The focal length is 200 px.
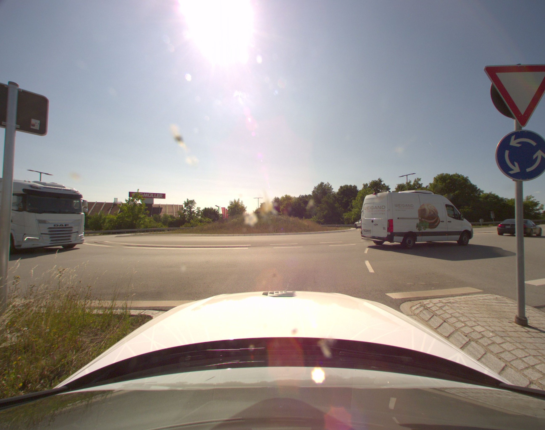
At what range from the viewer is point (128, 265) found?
6809 mm

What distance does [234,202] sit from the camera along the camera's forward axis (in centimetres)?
7845

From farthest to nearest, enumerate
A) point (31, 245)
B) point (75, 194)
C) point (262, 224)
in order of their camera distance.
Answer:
point (262, 224) → point (75, 194) → point (31, 245)

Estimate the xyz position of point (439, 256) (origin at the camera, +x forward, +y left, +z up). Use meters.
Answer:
(7.40, -5.92, -1.52)

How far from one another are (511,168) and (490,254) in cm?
770

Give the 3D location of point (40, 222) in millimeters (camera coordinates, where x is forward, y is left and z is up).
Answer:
(10547, 12195, -455)

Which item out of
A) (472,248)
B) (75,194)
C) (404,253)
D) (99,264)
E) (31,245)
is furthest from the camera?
(75,194)

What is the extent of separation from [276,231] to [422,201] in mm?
14598

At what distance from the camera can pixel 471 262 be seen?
246 inches

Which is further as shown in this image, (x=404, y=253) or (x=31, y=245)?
(x=31, y=245)

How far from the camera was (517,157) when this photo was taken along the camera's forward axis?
7.97 feet

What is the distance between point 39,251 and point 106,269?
9.10 meters

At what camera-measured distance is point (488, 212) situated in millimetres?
44616

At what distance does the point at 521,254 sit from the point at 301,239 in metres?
9.62

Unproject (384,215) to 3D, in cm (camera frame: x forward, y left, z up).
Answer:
(897, -477, -8)

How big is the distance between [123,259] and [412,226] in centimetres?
1230

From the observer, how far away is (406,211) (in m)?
9.31

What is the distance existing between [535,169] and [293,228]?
21.5 metres

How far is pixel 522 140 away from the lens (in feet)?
7.97

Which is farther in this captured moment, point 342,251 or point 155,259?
point 342,251

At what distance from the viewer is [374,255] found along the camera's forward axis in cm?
761

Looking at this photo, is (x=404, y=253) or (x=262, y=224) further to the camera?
(x=262, y=224)

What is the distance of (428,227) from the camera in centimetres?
956
